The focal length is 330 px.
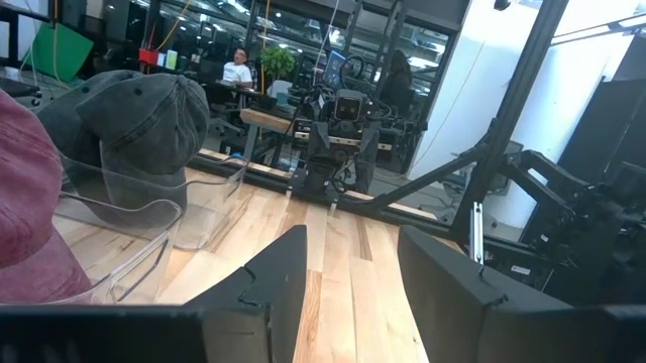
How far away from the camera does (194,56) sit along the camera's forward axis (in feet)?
13.973

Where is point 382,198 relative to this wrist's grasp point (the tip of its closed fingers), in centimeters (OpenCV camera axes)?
(12.3, 1.3, 65.6)

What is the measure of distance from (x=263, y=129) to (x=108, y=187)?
1711 mm

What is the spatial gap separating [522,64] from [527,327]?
78.8 centimetres

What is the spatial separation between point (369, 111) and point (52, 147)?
1.499ft

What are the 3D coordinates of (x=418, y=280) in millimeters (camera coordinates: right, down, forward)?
(26, 26, 89)

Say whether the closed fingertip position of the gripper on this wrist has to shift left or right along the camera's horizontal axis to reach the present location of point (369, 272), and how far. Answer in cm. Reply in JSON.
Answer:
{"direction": "right", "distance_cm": 6.2}

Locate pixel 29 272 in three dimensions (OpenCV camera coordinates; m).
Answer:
(-0.231, 0.069, 0.253)

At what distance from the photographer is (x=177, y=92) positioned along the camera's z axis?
1.419 ft

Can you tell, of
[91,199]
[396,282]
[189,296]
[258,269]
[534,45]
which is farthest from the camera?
[534,45]

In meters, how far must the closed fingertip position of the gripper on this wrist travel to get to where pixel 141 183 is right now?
0.392

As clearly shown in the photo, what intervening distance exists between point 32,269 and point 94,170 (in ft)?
0.583

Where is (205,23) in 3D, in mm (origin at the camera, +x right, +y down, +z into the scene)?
(-1574, -2120, 4269)

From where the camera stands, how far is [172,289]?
361mm

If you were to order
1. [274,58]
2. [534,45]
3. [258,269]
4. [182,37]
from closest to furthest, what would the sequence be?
[258,269]
[534,45]
[274,58]
[182,37]

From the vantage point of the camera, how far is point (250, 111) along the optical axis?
198.8 centimetres

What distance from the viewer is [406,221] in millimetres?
776

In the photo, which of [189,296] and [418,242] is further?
[189,296]

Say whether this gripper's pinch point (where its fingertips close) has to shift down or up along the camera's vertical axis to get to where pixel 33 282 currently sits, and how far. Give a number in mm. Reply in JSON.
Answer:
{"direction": "down", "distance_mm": 58}

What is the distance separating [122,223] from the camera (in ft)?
1.437

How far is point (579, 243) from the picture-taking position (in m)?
0.758

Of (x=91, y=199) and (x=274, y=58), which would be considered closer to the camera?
(x=91, y=199)

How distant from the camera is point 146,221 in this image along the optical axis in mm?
449

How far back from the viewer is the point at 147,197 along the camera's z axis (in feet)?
1.402

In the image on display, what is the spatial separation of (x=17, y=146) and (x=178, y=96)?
0.646ft

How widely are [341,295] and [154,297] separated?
227mm

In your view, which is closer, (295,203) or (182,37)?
(295,203)
